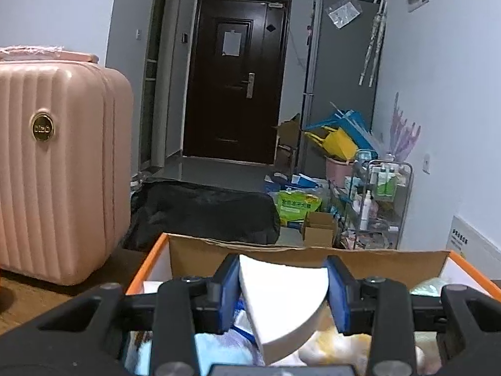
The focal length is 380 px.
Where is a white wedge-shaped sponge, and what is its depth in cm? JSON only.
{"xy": [287, 303], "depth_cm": 12.3}
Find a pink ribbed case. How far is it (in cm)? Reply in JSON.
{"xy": [17, 168], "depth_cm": 30.0}
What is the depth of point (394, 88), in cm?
238.5
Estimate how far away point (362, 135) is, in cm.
227.9
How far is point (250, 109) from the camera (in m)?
4.67
